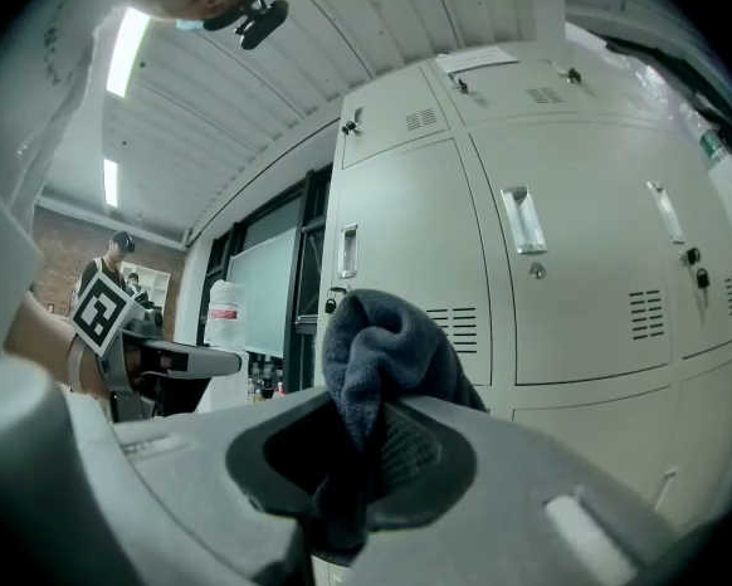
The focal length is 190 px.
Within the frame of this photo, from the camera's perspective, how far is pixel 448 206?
0.27 metres

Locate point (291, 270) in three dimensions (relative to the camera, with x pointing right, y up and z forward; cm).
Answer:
(-61.7, 18.2, 149.1)

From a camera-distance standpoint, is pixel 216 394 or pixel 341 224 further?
pixel 216 394

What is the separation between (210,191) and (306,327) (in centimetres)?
275.7

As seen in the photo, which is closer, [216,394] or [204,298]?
[216,394]

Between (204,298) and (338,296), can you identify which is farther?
(204,298)

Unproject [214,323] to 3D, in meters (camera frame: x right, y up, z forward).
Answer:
(-1.015, -0.212, 1.056)

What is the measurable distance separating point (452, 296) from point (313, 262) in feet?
4.63

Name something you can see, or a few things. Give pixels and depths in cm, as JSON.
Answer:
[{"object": "dark cloth", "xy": [386, 345], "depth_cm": 9.1}]

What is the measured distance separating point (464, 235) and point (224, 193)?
3.28 meters

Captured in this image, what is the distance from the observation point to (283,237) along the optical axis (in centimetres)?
185.2

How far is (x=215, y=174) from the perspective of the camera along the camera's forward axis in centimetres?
188.6

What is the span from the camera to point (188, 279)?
2.73 m

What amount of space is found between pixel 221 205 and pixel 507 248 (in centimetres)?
325.9

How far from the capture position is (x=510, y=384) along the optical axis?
0.19 metres

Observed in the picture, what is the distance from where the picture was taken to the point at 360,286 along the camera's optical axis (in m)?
0.33

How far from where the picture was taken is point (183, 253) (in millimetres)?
3114

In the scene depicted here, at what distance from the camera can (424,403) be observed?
0.08m
